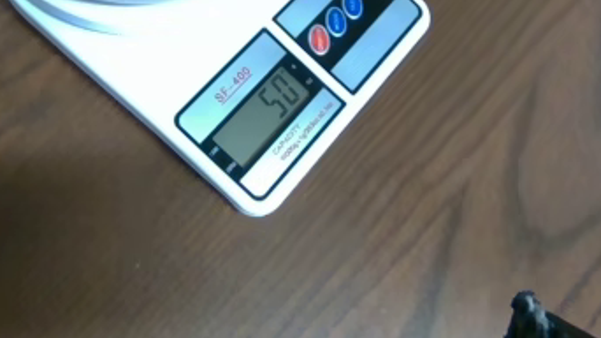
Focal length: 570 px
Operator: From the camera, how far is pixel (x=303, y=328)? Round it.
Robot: Looks like 0.26 m.
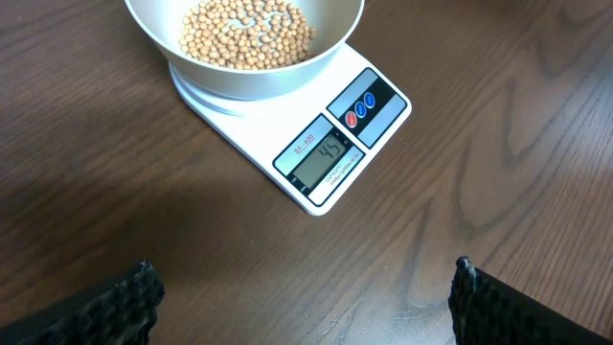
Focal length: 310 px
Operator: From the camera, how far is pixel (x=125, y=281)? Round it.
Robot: Looks like 0.08 m.
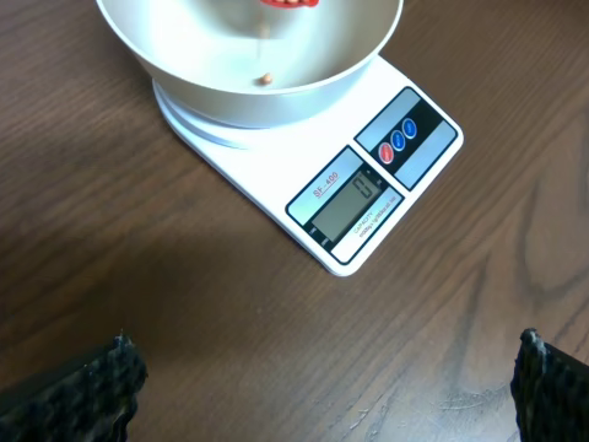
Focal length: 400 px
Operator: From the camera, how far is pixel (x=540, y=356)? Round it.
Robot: Looks like 0.08 m.
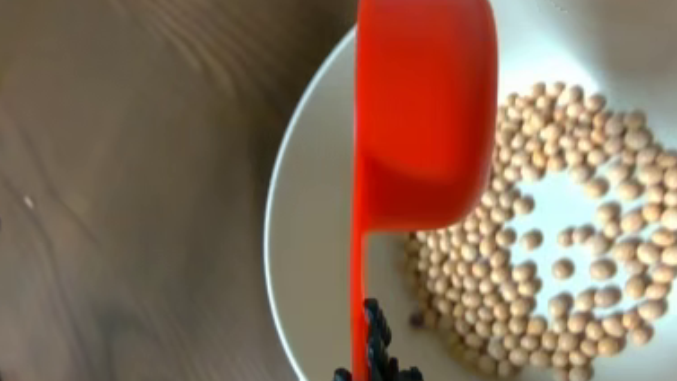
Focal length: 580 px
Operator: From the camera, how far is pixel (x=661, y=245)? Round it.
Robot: Looks like 0.19 m.
